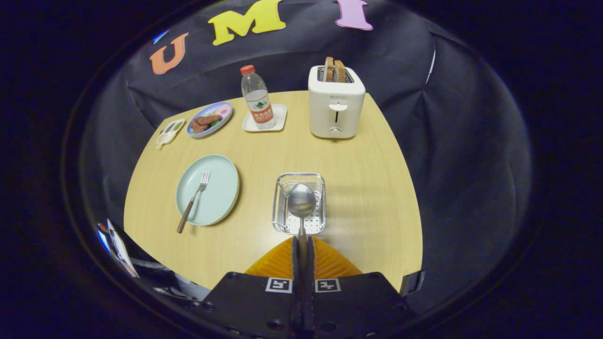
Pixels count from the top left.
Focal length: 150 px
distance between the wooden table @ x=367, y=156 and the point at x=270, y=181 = 25.3 cm
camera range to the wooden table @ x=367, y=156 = 36.7 cm
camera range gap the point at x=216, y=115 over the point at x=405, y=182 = 14.9 cm
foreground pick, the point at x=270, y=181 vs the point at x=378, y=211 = The point at x=378, y=211
